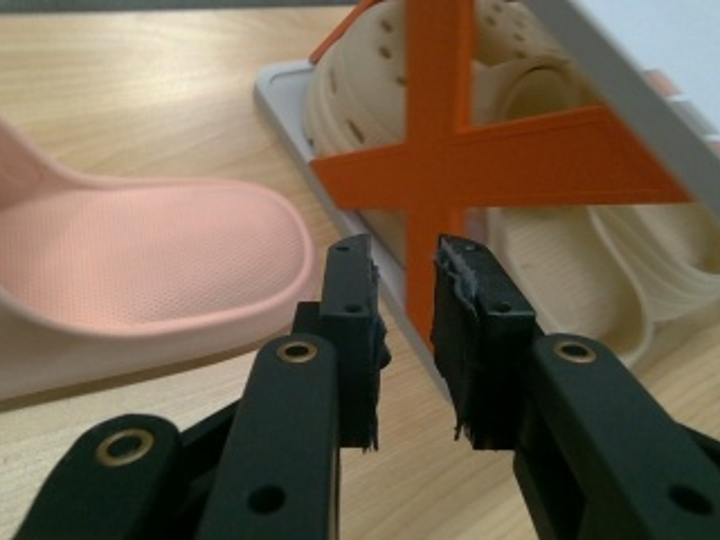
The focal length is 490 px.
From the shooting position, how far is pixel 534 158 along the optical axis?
0.169 meters

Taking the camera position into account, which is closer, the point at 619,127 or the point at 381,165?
the point at 619,127

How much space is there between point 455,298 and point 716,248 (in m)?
0.294

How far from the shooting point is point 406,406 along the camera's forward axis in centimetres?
24.8

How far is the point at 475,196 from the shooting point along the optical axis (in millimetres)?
195

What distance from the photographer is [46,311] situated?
19.3cm

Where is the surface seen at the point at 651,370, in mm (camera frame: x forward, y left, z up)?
(316, -189, -65)

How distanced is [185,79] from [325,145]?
0.106 m

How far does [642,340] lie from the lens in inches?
9.37

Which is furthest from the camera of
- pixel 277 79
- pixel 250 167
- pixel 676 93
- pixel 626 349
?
pixel 277 79

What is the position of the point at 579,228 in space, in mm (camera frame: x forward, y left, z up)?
(269, -121, 23)

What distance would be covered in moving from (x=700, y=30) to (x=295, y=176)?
0.208 meters

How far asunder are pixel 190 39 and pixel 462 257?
0.310 meters

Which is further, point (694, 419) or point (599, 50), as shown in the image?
point (694, 419)

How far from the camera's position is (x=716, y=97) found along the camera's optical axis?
141 mm

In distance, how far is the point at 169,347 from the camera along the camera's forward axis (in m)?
0.213

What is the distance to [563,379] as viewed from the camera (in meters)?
0.068
